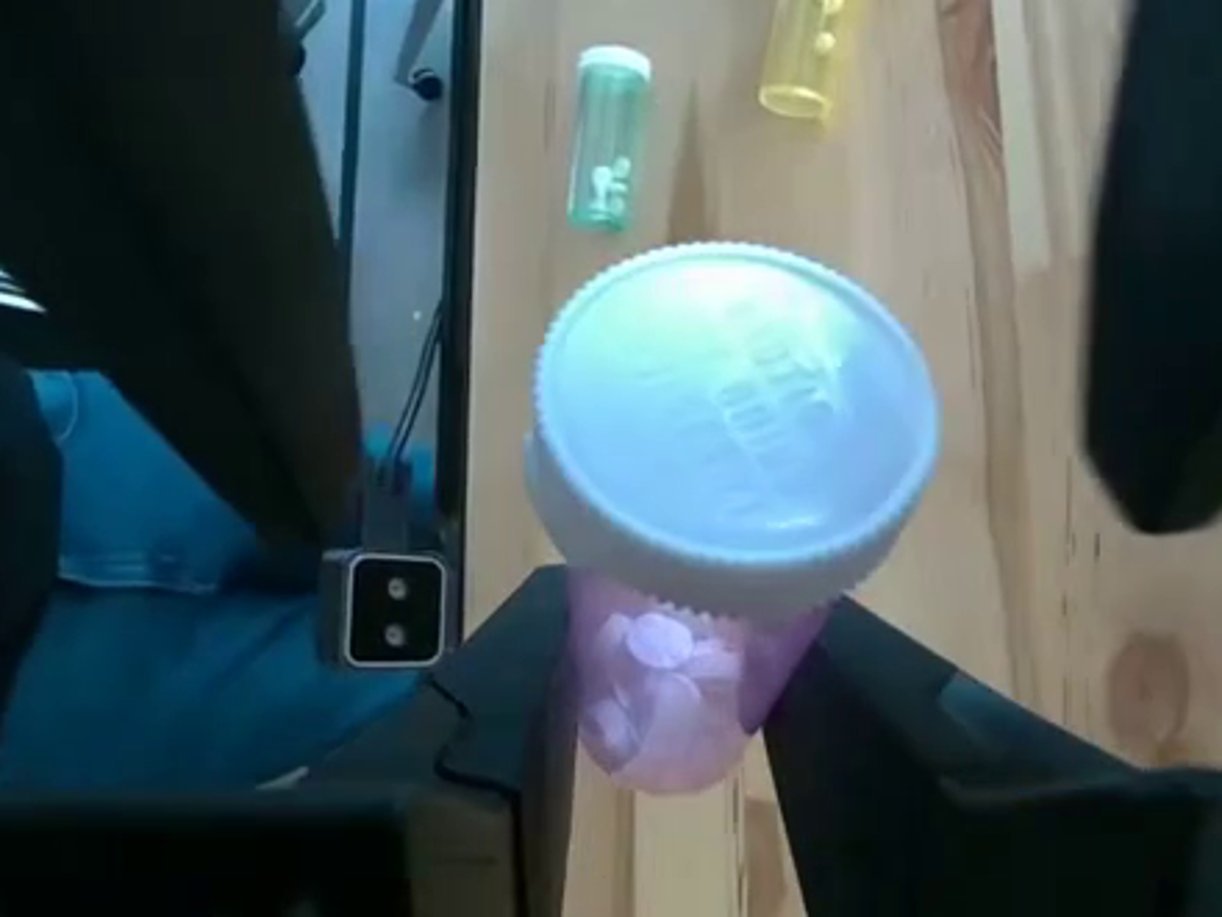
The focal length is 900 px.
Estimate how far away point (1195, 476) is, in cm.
6.4
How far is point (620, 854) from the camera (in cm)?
30.0
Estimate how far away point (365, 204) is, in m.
2.09
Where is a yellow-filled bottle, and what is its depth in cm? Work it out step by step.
Pixel: (798, 23)
Opposite edges: (773, 19), (849, 36)
Size in the image = √((849 − 773)² + (36 − 19)²) = 78 px
Actual size ≈ 2.6 cm
Depth = focal length × actual size / size in the image = 900 × 2.6 / 78 = 30.0 cm
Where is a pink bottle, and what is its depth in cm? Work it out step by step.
Pixel: (729, 454)
Opposite edges: (536, 388), (830, 599)
Size in the image = √((830 − 536)² + (599 − 388)²) = 362 px
Actual size ≈ 2.4 cm
Depth = focal length × actual size / size in the image = 900 × 2.4 / 362 = 6.0 cm
